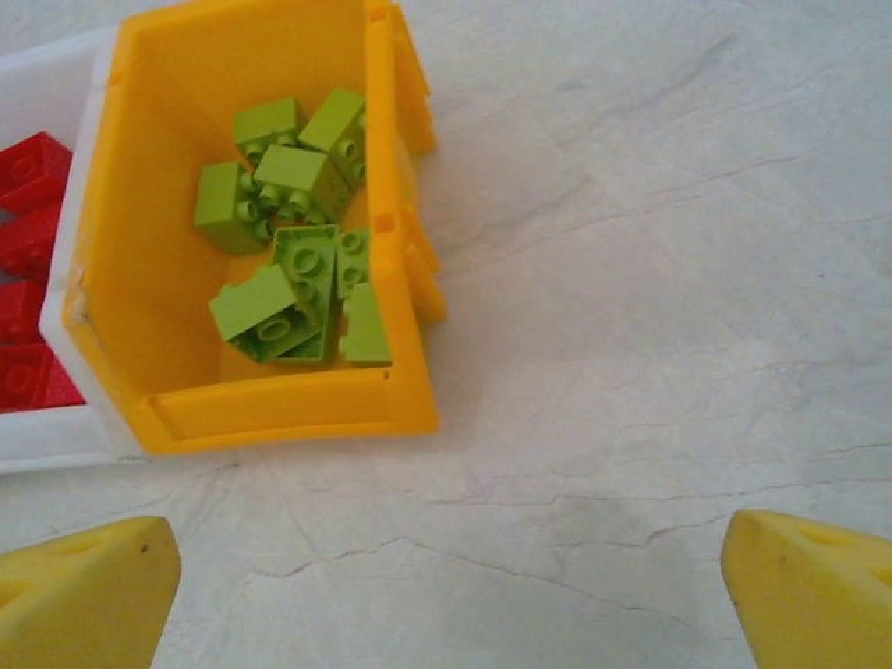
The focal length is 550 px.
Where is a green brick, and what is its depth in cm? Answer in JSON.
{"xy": [304, 187], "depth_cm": 23.6}
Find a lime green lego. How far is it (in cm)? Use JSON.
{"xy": [230, 219], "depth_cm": 24.0}
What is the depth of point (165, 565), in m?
0.09
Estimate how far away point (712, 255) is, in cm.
21.9
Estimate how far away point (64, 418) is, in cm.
21.6
